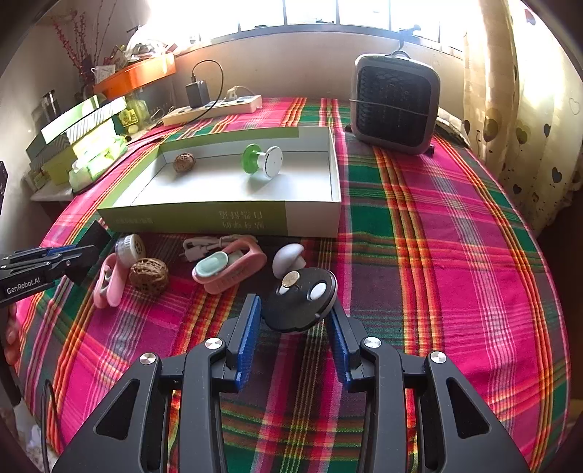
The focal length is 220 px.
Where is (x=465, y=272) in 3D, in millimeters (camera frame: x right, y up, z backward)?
(141, -23, -139)

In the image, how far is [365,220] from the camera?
0.596 feet

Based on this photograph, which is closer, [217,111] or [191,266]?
[191,266]

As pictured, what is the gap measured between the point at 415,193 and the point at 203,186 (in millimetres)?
229

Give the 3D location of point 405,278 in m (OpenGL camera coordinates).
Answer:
(0.082, -0.024, -0.143)

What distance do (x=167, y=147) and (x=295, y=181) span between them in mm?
205

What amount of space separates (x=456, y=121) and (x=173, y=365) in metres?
0.53

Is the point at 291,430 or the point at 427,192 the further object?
the point at 427,192

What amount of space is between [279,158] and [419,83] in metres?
0.19

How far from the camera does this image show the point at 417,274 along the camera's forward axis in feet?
0.47

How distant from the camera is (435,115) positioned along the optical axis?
0.650 feet

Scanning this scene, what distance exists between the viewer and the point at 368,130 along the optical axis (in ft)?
0.84

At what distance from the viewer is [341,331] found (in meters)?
0.09

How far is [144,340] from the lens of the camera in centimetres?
12.2

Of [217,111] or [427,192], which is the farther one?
[217,111]

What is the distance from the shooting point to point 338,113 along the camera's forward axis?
38.3 cm

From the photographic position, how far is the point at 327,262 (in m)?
0.16

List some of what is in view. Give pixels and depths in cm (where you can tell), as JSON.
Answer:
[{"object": "small clear jar", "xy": [130, 249]}, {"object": "pale blue lid", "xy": [212, 265], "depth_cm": 13.5}, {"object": "white cord", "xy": [208, 242]}, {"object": "pink clip", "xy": [108, 282], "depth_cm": 14.3}]
